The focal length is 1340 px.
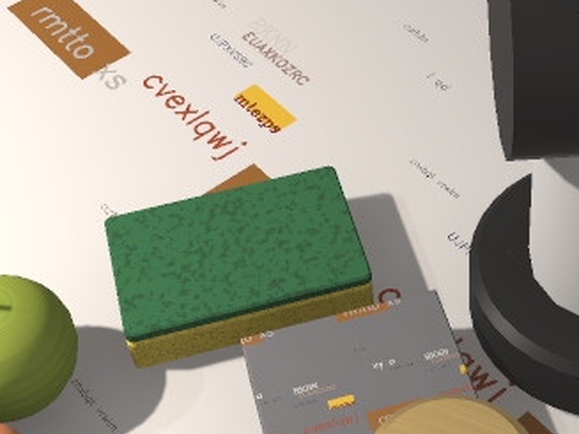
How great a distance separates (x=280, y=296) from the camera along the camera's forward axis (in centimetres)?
57.6

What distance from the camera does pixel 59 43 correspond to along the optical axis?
2.430 feet

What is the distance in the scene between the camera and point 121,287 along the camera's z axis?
0.588 meters

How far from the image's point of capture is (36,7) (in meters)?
0.763

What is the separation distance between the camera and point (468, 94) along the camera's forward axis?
2.240 ft

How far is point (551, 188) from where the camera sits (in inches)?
19.86

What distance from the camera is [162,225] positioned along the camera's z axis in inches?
24.00

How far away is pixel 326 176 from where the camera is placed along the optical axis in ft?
2.032
